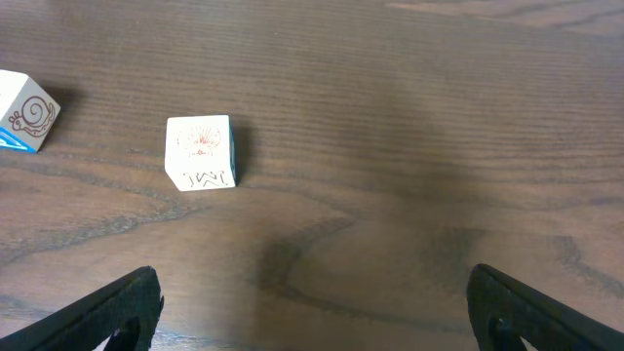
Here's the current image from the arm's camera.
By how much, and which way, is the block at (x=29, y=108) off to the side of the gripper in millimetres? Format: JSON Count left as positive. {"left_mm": 143}
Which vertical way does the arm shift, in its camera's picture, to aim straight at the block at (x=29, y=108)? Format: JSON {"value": "up"}
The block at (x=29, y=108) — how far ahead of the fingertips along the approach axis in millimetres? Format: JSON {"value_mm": 86}
